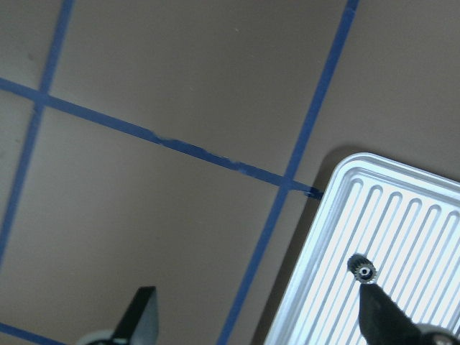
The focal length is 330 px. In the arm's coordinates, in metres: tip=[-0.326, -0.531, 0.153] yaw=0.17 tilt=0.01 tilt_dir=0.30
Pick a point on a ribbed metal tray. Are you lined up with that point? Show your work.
Ribbed metal tray: pixel (390, 211)
Going straight down, the gripper lands at: (243, 216)
Gap right in the picture: about 0.138 m
Gap up in the picture: about 0.003 m
Picture right, in the arm's axes = (cos(yaw), sin(yaw)) = (cos(0.17), sin(0.17)) = (0.986, 0.169)
Picture up, in the arm's axes = (-sin(yaw), cos(yaw)) = (-0.169, 0.986)
Move = gap right * picture right + gap up * picture up = 0.138 * (0.986, 0.169) + 0.003 * (-0.169, 0.986) = (0.136, 0.026) m
Target = tip + move = (-0.326, -0.531) + (0.136, 0.026) = (-0.190, -0.505) m
Distance to move = sqrt(0.136^2 + 0.026^2) = 0.138 m
Lined up (within 0.02 m)? 0.138 >= 0.02, so no
